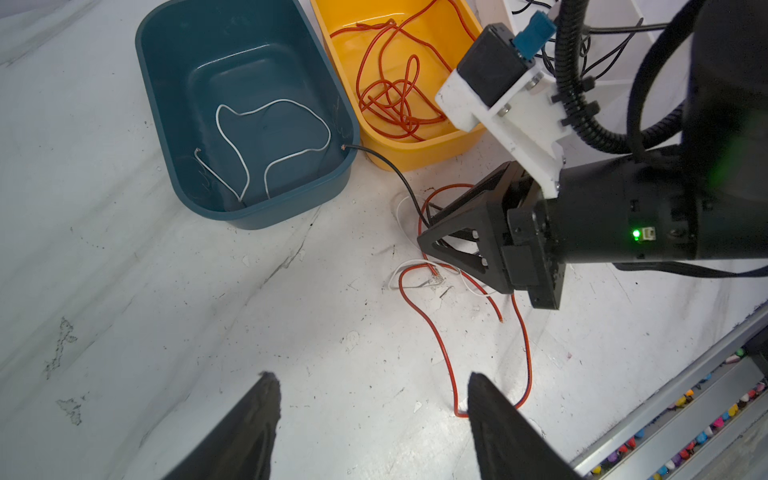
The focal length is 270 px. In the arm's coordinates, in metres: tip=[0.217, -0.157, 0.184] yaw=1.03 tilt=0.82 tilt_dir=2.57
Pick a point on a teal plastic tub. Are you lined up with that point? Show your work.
Teal plastic tub: pixel (270, 212)
Where the gripper would land if lowered vertically: (367, 362)
Gap right in the picture ≈ -0.087 m
Gap up in the picture ≈ 0.116 m
Picture right, in the arm's axes = (cos(yaw), sin(yaw)) = (cos(1.03), sin(1.03)) = (0.515, 0.857)
Picture up, in the arm's axes = (-sin(yaw), cos(yaw)) = (-0.857, 0.515)
Move = gap right · picture right + gap up · picture up = -0.087 · (0.515, 0.857) + 0.116 · (-0.857, 0.515) = (-0.144, -0.015) m
New position = tip + move = (0.217, -0.157) + (-0.144, -0.015) = (0.073, -0.172) m
Distance to move = √((-0.144)² + (-0.015)²) = 0.145 m
Lined up (within 0.02 m)? 0.145 ≥ 0.02, so no
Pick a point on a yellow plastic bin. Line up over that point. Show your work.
Yellow plastic bin: pixel (419, 153)
Where the gripper would land if lowered vertically: (367, 362)
Gap right in the picture ≈ 0.047 m
Gap up in the picture ≈ 0.175 m
Picture right, in the arm's axes = (cos(yaw), sin(yaw)) = (cos(1.03), sin(1.03)) = (0.515, 0.857)
Picture up, in the arm's axes = (-sin(yaw), cos(yaw)) = (-0.857, 0.515)
Move = gap right · picture right + gap up · picture up = 0.047 · (0.515, 0.857) + 0.175 · (-0.857, 0.515) = (-0.126, 0.130) m
New position = tip + move = (0.217, -0.157) + (-0.126, 0.130) = (0.091, -0.027) m
Distance to move = √((-0.126)² + 0.130²) = 0.181 m
Lined up already (within 0.02 m)? 0.181 ≥ 0.02, so no
